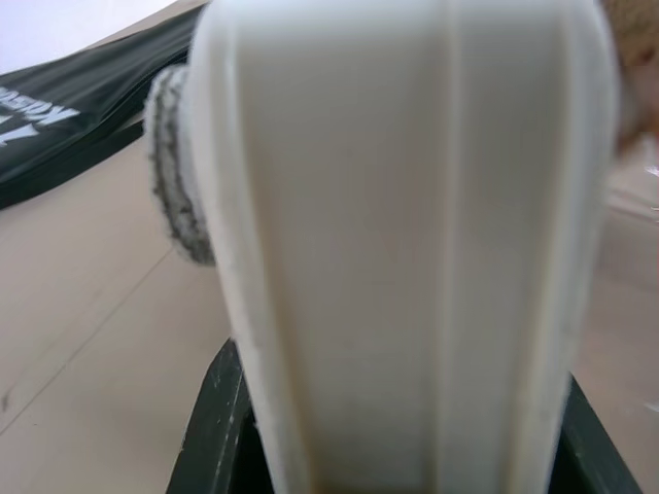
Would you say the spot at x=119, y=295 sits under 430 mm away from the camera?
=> Yes
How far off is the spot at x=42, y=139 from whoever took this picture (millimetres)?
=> Estimated at 376 mm.
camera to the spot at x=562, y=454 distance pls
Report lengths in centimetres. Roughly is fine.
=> About 6 cm from the camera.
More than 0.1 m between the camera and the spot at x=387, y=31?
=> No
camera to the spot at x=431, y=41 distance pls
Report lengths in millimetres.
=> 49 mm.
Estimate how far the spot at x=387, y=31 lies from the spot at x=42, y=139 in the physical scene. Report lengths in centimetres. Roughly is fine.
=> About 43 cm.
